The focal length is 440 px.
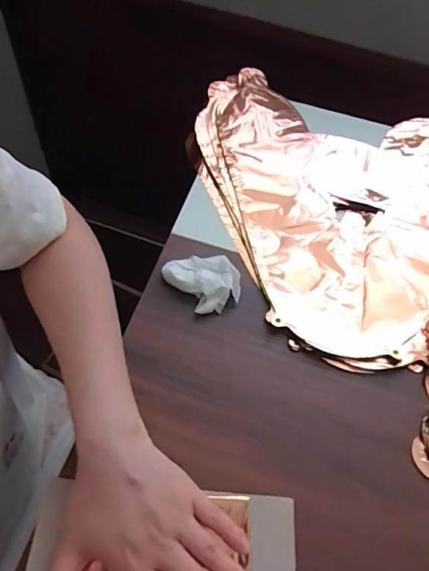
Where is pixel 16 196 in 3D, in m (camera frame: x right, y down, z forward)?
(-0.148, -0.067, 0.329)

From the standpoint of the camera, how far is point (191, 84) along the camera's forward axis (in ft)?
3.150

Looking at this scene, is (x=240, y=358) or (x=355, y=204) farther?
(x=355, y=204)

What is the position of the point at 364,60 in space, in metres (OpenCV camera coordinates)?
(0.263, -0.397, 0.786)

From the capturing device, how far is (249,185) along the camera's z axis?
526mm

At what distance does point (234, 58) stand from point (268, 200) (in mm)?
486

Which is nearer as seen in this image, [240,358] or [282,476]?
[282,476]

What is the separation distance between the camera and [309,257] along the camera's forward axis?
471 millimetres

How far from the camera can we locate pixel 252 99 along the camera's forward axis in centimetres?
60.1

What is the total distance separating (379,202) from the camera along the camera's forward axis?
0.526m

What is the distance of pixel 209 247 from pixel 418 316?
0.222m

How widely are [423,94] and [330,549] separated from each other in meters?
0.768

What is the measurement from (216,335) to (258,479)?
0.133 m

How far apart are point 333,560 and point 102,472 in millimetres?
190

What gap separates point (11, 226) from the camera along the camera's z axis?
13.05 inches

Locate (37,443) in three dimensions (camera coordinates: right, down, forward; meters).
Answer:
(-0.195, 0.174, 0.488)

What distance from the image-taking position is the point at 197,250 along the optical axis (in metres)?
0.475

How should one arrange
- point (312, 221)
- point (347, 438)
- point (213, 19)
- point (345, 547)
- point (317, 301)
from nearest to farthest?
point (345, 547) < point (347, 438) < point (317, 301) < point (312, 221) < point (213, 19)

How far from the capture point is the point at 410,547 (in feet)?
1.146

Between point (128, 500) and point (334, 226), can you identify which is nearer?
point (128, 500)

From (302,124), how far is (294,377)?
13.45 inches

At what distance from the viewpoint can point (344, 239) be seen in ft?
1.594

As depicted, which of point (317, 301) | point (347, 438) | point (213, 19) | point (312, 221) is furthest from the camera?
point (213, 19)
